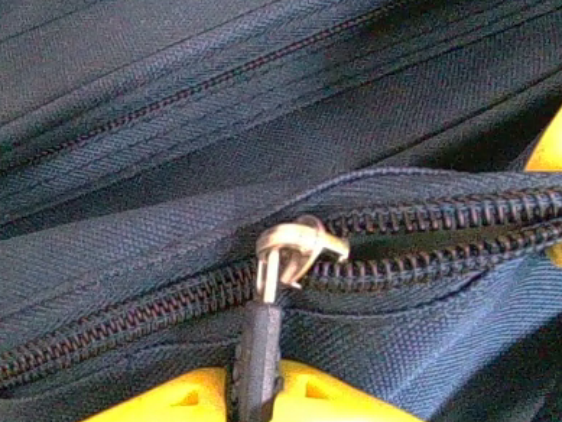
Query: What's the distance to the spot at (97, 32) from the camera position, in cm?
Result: Roughly 11.5cm.
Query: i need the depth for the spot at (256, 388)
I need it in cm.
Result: Roughly 7.5cm.
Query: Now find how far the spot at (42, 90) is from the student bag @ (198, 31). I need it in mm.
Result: Roughly 34mm.
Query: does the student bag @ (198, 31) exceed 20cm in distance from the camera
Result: No.
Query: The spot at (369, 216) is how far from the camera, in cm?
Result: Roughly 7.8cm.
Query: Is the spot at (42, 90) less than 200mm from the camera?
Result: Yes.
